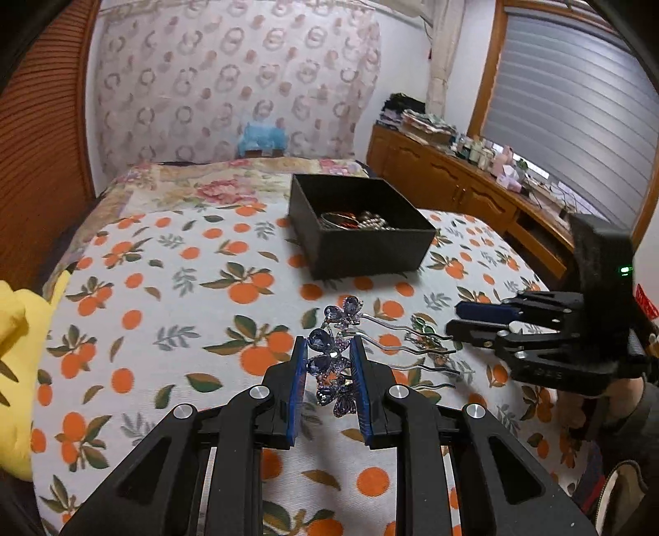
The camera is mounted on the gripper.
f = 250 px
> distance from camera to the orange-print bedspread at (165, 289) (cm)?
19.6 centimeters.
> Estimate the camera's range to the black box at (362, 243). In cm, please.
22.3 centimeters.
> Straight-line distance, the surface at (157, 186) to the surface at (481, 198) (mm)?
1700 millimeters.
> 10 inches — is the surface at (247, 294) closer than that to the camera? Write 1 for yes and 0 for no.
1
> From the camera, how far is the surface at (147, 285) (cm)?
19.4 centimeters.
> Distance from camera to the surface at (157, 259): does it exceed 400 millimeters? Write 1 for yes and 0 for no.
0
